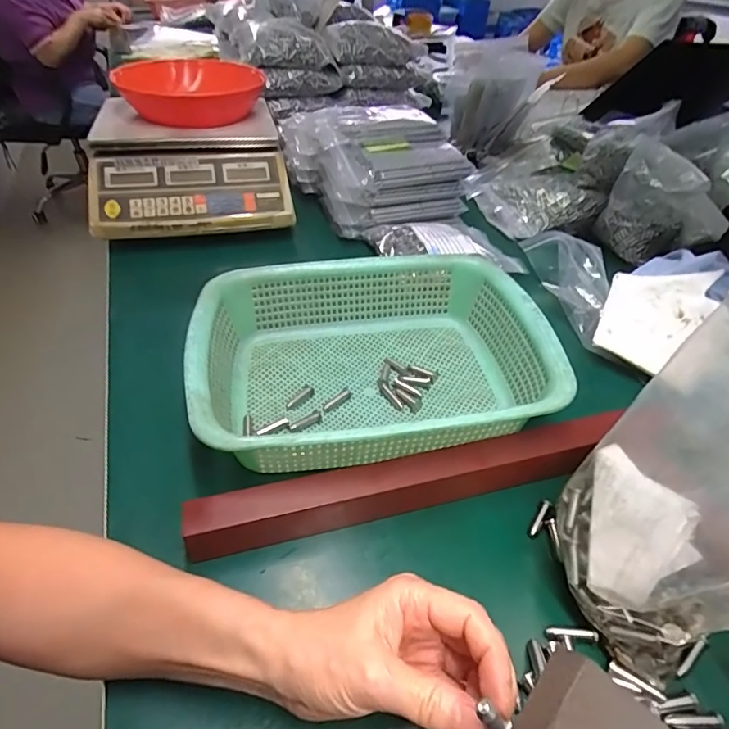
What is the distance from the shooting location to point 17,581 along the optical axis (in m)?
0.253

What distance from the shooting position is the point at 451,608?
221mm

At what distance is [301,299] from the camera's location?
480 mm

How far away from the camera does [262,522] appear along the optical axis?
31.4cm

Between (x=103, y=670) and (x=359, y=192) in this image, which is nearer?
(x=103, y=670)

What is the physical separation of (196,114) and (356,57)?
43.2 centimetres

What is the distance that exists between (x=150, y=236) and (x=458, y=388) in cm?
43.5

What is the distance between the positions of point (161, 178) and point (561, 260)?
20.44 inches

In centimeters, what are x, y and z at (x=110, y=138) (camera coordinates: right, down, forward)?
(-31.8, -28.3, 58.7)

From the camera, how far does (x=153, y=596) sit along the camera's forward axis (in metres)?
0.254

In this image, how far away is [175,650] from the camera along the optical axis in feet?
0.804

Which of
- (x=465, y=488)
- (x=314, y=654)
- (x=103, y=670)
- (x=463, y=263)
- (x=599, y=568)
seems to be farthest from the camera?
(x=463, y=263)

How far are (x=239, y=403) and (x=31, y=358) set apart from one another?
60.35 inches

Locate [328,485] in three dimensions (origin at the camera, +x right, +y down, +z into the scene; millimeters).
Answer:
(-25, 86, 335)

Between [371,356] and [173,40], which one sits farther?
[173,40]

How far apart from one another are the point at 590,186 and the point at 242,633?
2.396 feet

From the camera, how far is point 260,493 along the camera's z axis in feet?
1.066

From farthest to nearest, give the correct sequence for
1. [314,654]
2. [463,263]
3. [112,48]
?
[112,48] > [463,263] > [314,654]

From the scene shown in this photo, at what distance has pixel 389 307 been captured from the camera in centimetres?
50.8

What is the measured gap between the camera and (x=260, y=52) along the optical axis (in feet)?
2.693

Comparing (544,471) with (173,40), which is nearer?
(544,471)

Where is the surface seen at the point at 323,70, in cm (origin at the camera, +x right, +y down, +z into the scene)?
(-7.7, -55.0, 87.8)

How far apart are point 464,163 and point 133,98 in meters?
0.435
